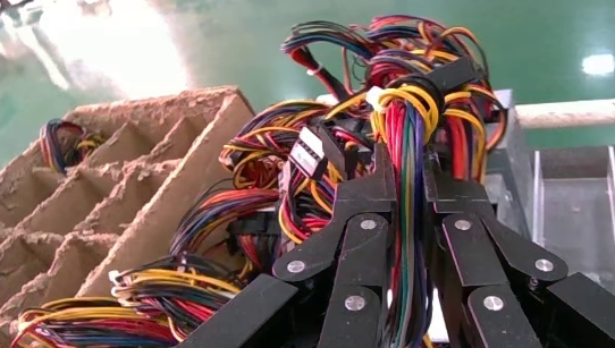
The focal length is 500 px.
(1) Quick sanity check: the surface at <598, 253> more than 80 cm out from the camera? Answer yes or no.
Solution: No.
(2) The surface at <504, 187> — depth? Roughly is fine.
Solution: 38 cm.
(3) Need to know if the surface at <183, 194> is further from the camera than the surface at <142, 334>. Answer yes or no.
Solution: Yes.
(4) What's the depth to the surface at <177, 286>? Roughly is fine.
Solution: 27 cm.
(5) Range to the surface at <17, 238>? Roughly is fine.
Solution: 52 cm.
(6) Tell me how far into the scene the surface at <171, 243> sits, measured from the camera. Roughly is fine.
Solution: 41 cm.
